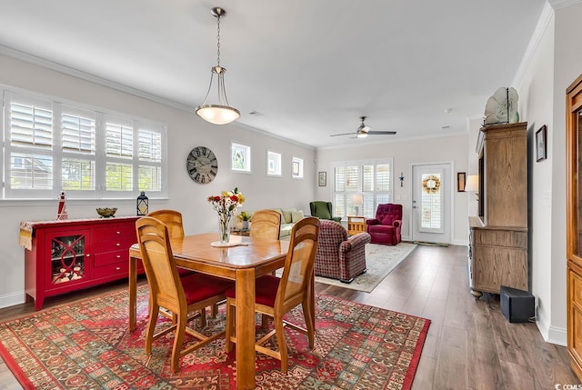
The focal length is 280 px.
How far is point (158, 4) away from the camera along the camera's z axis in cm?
226

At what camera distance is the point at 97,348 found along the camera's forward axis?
220 cm

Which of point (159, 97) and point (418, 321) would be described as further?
point (159, 97)

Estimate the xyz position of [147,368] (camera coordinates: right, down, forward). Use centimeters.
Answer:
(-101, 123, 195)

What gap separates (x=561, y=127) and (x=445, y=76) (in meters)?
1.77

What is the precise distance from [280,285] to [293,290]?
201 millimetres

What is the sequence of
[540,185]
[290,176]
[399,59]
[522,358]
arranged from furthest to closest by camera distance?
[290,176] → [399,59] → [540,185] → [522,358]

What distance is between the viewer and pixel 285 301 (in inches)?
77.0

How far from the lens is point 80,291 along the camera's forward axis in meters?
3.49

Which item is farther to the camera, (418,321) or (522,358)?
(418,321)

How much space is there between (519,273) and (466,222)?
157 inches

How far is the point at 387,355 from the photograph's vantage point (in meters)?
2.12

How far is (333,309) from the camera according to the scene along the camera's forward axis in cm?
295

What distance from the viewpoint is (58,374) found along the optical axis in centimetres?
190

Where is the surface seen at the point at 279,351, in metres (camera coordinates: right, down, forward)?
(-0.08, 1.16, 2.04)

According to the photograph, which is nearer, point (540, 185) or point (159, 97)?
point (540, 185)

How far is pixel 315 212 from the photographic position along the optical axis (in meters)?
8.27

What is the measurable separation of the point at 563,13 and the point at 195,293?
369 cm

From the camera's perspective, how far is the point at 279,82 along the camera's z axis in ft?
12.6

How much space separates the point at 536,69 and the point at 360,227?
5165mm

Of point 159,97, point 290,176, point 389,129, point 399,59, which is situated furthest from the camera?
point 290,176

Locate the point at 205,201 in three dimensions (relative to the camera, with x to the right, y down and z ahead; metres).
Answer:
(-1.61, 0.12, 5.23)

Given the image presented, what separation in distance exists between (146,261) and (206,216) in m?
3.21
